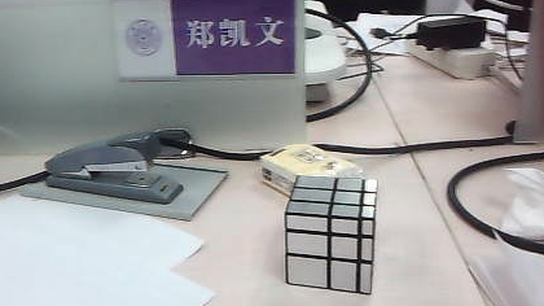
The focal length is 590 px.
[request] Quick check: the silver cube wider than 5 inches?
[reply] No.
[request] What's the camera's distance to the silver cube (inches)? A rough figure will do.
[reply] 15 inches.
